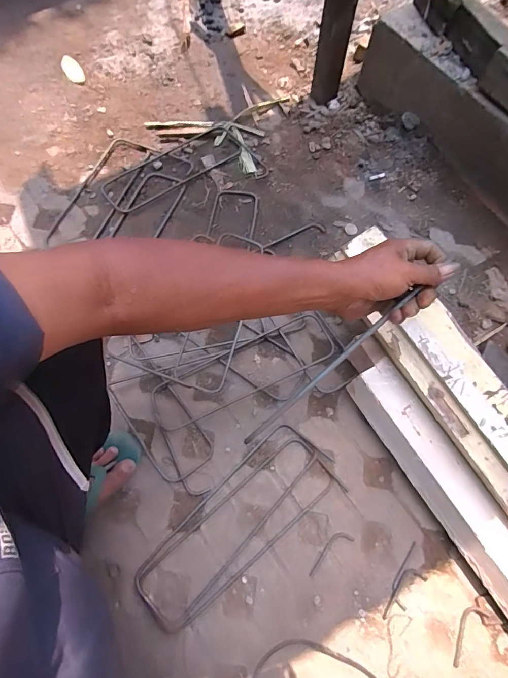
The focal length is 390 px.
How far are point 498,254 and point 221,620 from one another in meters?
0.903

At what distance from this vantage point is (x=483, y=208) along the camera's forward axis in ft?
2.893

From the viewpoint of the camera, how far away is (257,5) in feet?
3.783

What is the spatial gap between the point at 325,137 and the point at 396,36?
24.7 cm

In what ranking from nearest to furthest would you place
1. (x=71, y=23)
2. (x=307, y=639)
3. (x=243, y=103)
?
(x=307, y=639)
(x=243, y=103)
(x=71, y=23)

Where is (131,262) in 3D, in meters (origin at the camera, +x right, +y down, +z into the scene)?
(-0.106, -0.067, 0.342)

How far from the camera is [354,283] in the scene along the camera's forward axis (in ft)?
1.296

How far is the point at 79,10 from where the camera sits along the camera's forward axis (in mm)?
1164

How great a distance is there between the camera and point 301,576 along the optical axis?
2.063 ft

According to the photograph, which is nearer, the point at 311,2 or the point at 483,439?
the point at 483,439

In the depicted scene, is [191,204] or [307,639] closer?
[307,639]

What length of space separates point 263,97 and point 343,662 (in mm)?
1210

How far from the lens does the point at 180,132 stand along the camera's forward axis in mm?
985

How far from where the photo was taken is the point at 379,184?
36.21 inches

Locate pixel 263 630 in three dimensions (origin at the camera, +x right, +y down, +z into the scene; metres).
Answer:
(0.016, 0.439, 0.599)

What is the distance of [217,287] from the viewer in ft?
1.187

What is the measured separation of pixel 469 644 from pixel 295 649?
270 mm

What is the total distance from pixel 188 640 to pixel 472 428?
1.765ft

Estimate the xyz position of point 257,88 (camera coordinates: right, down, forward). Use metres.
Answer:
(0.011, -0.671, 1.032)

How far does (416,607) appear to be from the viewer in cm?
61.5

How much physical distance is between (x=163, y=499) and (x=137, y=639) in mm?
193

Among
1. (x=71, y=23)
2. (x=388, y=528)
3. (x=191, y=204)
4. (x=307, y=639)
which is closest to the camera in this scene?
(x=307, y=639)

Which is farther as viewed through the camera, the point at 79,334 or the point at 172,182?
the point at 172,182
